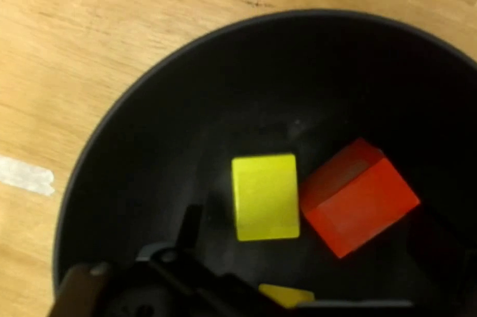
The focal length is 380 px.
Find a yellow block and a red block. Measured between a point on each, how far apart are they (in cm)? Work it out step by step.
Yellow block: at (266, 197), depth ≈ 16.3 cm
Red block: at (363, 204), depth ≈ 15.1 cm
Offset across the image ≈ 3.8 cm
Depth offset = 16.3 - 15.1 = 1.2 cm
Total distance = √(offset across the image² + depth offset²) = √(3.8² + 1.2²) = 4.0 cm
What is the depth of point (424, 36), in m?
0.118
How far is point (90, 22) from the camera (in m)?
0.182
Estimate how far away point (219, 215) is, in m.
0.186
